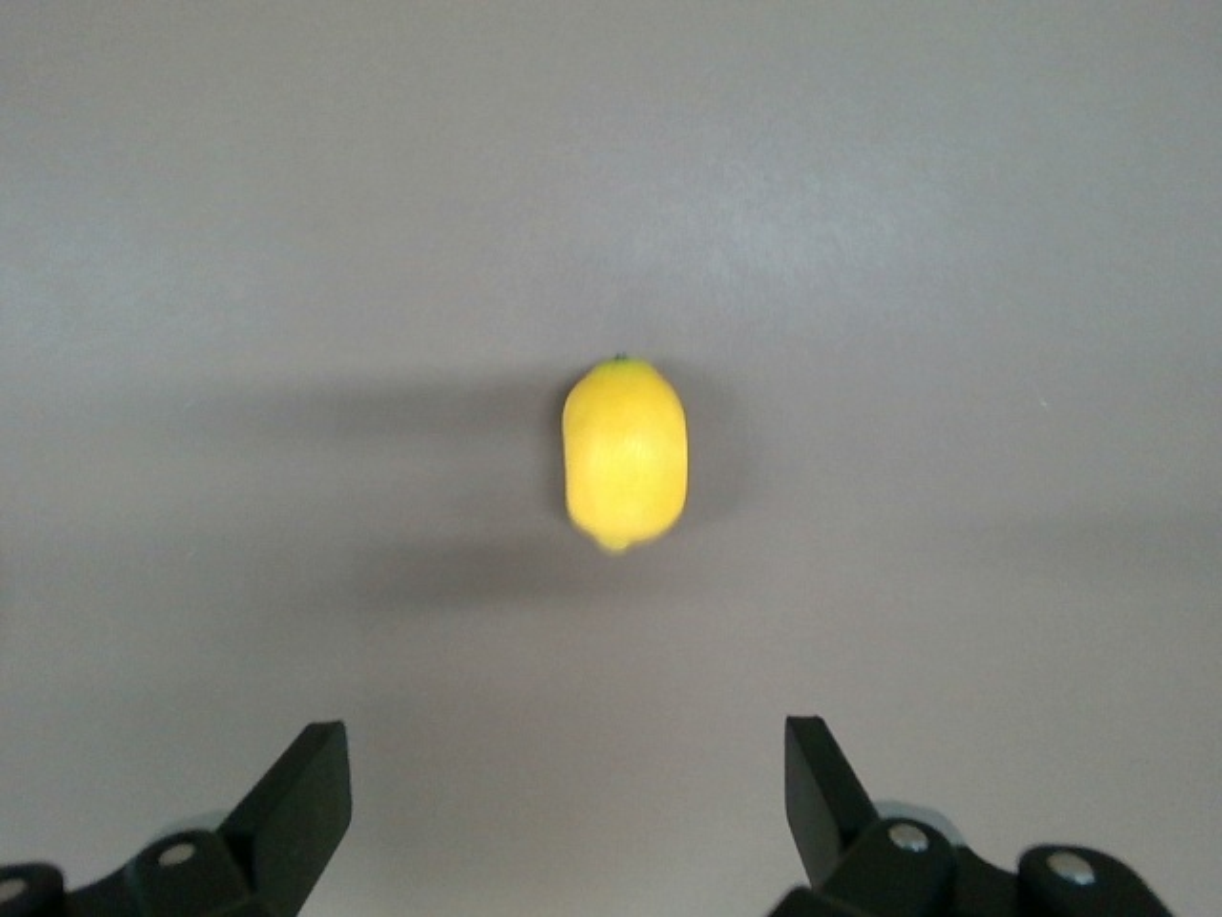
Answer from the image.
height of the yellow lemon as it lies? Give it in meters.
0.057 metres
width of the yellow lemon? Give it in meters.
0.053 metres
